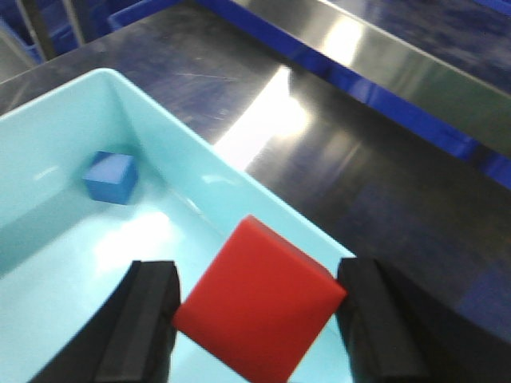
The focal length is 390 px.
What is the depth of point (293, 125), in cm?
47.3
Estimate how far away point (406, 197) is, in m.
0.414
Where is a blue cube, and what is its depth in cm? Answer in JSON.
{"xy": [110, 179], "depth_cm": 35.4}
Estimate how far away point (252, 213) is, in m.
0.309
